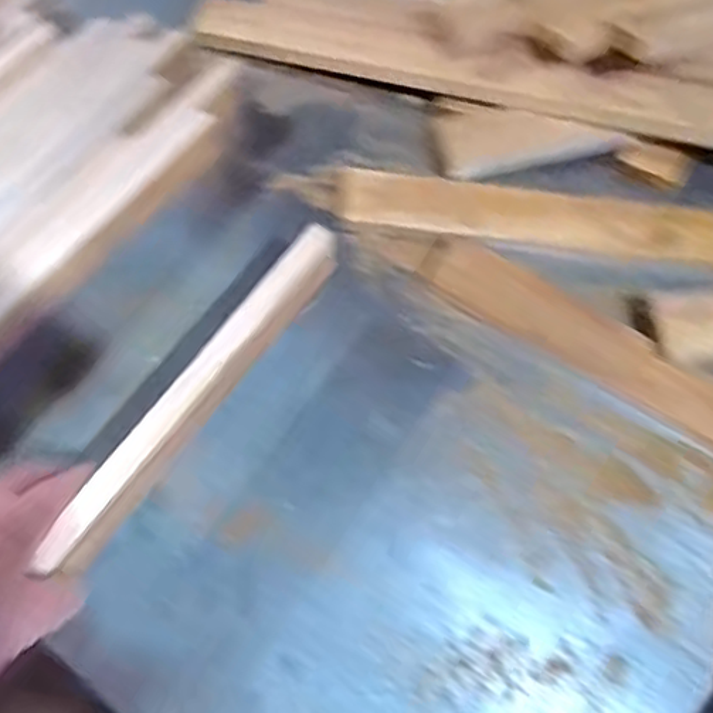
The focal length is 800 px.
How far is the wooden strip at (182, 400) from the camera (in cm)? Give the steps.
Endpoints: (321, 228), (28, 575)
True span ≈ 30.2 cm
Span in the image = sqrt((321 - 28)^2 + (575 - 228)^2) = 454 px
Depth = focal length * true span / span in the image = 800 * 30.2 / 454 = 53.2 cm
